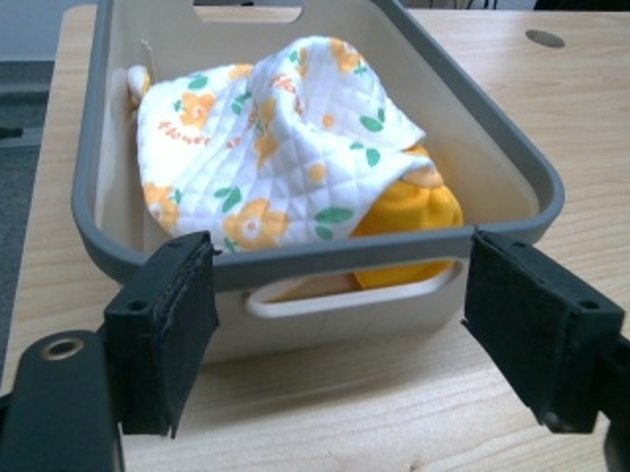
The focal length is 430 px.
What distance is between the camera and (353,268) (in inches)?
5.88

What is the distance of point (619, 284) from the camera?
0.276 m

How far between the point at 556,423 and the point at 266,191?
0.137 metres

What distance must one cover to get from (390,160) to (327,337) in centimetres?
8.9

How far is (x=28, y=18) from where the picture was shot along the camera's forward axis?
119.2cm

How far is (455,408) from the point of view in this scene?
0.205m

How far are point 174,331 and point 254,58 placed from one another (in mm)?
321

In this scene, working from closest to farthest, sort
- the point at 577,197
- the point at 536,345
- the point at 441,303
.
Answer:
the point at 536,345 < the point at 441,303 < the point at 577,197

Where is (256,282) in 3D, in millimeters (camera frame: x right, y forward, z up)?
(-19, 140, -15)

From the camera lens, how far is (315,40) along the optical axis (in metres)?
0.207

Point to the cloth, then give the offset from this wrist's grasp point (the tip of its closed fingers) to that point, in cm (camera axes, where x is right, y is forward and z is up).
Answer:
(274, 138), offset (-2.2, 6.5, 4.8)

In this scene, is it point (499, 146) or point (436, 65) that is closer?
point (499, 146)

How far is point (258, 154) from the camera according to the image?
195 mm

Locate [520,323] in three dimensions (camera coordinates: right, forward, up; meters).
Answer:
(0.039, 0.084, -0.017)

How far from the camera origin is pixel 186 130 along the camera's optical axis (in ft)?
0.755

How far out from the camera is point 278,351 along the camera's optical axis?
20.5cm

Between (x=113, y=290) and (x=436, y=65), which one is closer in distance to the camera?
(x=113, y=290)

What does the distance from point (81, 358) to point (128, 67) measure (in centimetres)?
26.3
